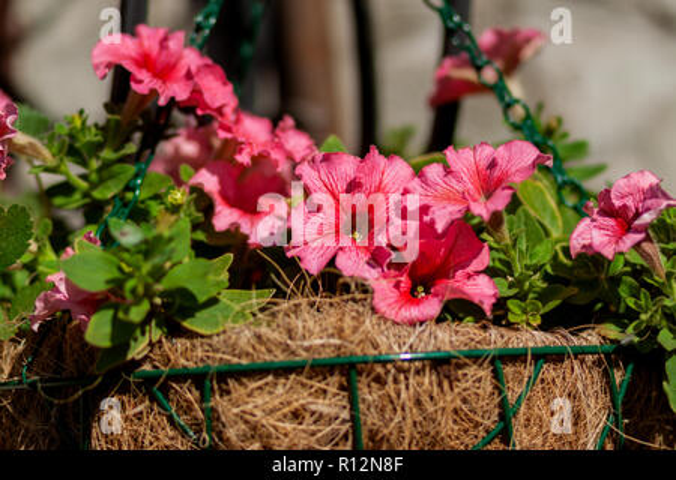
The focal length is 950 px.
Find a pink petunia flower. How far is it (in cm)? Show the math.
Position in the image: (475, 180)
Edge pixels: (421, 203), (550, 156)
Apparent size = √((550 - 421)² + (203 - 156)²) = 137 px
Real size ≈ 7.4 cm
Depth = focal length × real size / apparent size = 950 × 7.4 / 137 = 51.3 cm
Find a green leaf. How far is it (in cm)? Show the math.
Position in the image: (227, 311)
Edge pixels: (185, 327), (274, 291)
Apparent size = √((274 - 185)² + (327 - 291)²) = 96 px
Real size ≈ 5.0 cm
Depth = focal length × real size / apparent size = 950 × 5.0 / 96 = 49.5 cm
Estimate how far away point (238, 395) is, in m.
0.484
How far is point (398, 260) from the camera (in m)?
0.517
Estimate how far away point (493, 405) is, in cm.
49.6
